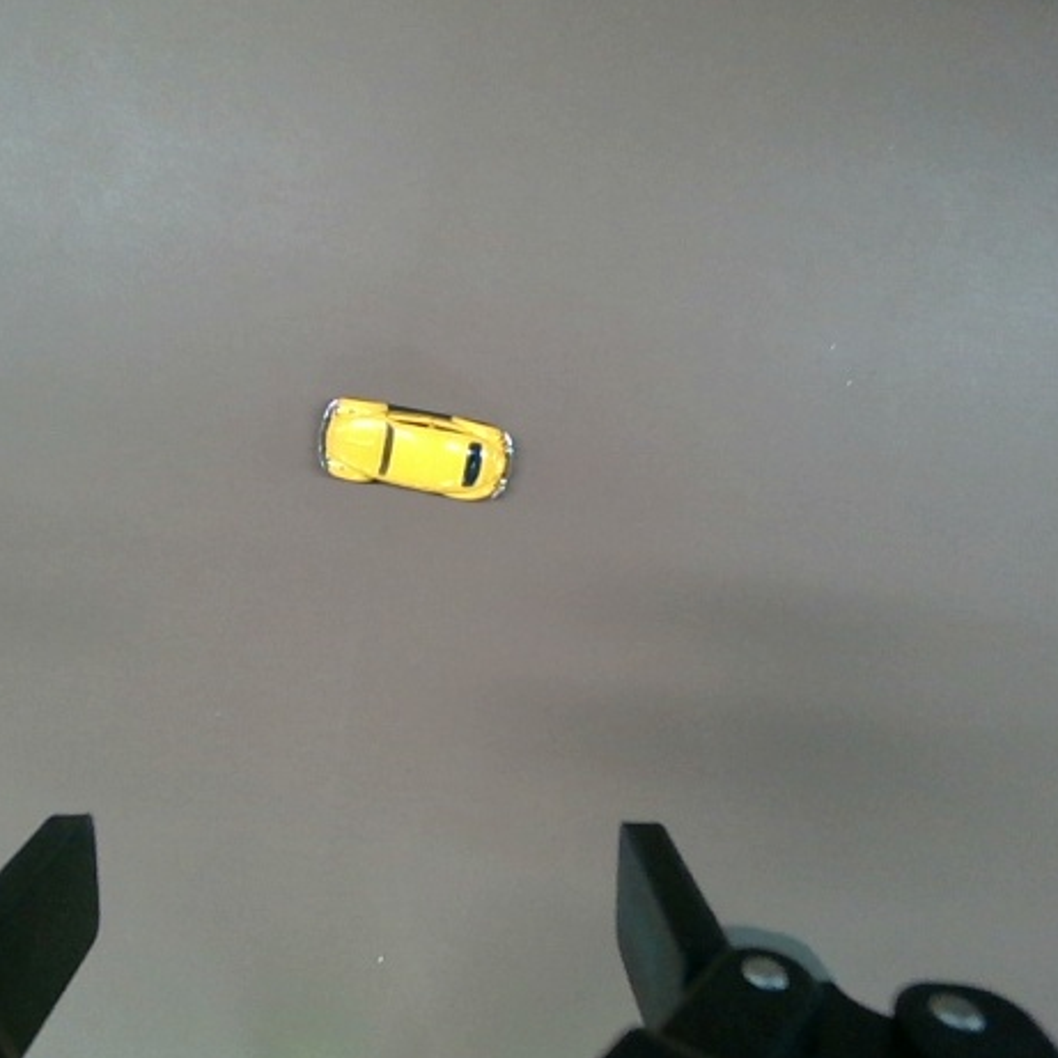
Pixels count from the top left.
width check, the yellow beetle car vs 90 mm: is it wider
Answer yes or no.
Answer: No
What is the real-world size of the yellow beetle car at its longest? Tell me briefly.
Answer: Around 112 mm long.
